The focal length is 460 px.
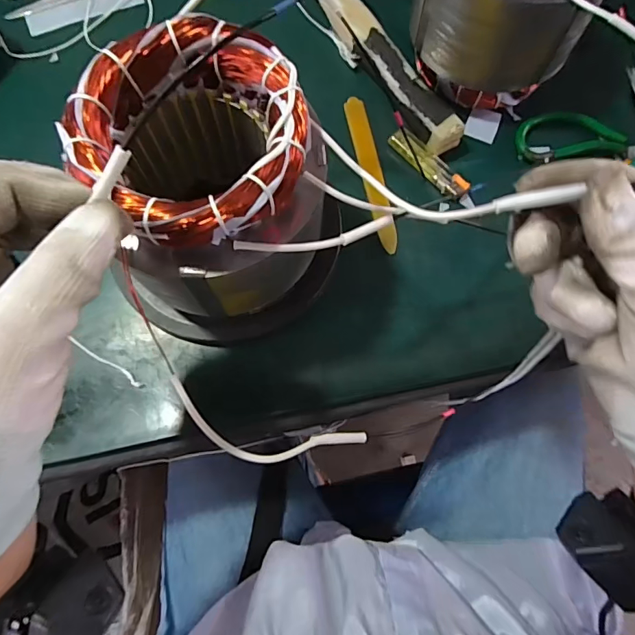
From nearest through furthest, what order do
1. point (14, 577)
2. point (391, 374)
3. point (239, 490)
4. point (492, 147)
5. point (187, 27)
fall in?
point (14, 577), point (187, 27), point (391, 374), point (492, 147), point (239, 490)

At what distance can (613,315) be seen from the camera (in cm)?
20.2

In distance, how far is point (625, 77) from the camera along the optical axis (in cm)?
41.8

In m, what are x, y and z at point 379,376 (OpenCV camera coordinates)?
(0.050, 0.045, 0.369)

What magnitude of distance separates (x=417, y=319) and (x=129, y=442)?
0.813 feet

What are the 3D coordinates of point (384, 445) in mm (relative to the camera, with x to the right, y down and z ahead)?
(155, 288, 1077)

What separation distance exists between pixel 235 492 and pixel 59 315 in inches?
17.67

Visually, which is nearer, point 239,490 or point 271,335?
point 271,335

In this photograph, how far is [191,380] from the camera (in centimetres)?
36.9

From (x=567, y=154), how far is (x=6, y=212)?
1.530 ft

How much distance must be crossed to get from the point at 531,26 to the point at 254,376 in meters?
0.36

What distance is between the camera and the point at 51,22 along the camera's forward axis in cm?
46.0

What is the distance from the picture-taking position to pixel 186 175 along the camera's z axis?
1.122ft

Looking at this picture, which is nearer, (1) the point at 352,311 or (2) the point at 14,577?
(2) the point at 14,577

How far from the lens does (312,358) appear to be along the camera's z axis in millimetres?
374

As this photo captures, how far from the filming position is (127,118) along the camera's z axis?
0.26 m

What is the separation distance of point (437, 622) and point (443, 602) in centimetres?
2.1

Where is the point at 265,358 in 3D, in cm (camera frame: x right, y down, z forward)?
(-4.3, 3.1, 37.7)

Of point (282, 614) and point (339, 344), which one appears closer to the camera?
point (282, 614)

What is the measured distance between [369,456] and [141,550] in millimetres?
582

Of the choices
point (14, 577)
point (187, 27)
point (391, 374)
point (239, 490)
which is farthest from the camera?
point (239, 490)

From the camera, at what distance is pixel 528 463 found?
51.4 cm

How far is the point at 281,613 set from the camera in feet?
0.99
